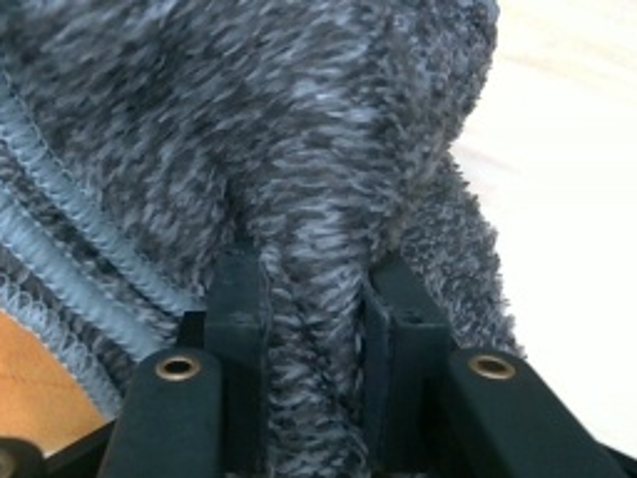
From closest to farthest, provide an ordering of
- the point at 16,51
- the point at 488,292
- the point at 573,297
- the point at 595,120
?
the point at 16,51 < the point at 488,292 < the point at 573,297 < the point at 595,120

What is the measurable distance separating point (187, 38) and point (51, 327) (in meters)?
0.051

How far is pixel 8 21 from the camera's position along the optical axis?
0.074m

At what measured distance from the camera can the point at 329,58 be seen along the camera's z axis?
3.42 inches

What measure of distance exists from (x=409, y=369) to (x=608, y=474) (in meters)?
0.027

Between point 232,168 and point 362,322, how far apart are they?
3.3 centimetres

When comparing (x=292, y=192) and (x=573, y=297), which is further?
(x=573, y=297)

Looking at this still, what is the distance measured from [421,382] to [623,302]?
0.151 meters

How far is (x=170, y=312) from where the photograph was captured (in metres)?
0.086

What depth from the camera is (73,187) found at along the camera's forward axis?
82 mm

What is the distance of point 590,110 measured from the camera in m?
0.234

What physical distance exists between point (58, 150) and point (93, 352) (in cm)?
3.2

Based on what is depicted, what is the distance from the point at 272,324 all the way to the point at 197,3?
5.0 cm

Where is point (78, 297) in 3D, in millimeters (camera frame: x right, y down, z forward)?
(-38, 9, 81)

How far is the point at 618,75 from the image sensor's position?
24.4 cm

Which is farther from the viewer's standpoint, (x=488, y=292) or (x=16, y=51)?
(x=488, y=292)

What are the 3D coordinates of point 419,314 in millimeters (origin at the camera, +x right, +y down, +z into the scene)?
(14, 11, 78)

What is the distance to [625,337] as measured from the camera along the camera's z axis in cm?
19.3

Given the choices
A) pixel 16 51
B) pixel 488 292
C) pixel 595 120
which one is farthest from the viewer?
pixel 595 120

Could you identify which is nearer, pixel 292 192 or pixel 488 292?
pixel 292 192

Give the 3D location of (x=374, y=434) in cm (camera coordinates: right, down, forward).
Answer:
(0.8, 2.9, 8.1)

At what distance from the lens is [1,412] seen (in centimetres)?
10.3

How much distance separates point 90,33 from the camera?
0.076 meters
